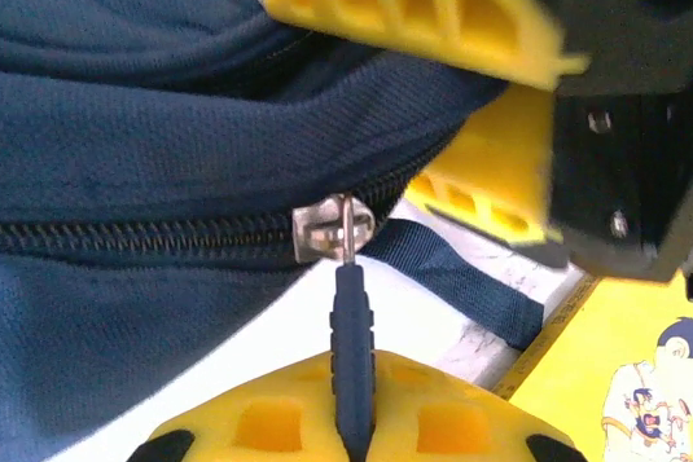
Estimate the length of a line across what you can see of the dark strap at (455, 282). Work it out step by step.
Physical size ≈ 1.8 cm
Opposite edges: (444, 301), (468, 263)
Size in the image = √((468 − 444)² + (301 − 263)²) = 45 px
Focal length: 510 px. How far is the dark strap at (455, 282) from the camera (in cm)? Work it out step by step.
Distance from the camera = focal length × physical size / size in the image = 510 × 1.8 / 45 = 20.4 cm
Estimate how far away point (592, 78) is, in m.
0.066
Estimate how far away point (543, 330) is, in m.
0.218
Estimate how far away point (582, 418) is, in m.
0.199
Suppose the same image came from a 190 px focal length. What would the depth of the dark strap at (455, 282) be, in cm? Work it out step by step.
Distance from the camera = focal length × physical size / size in the image = 190 × 1.8 / 45 = 7.6 cm
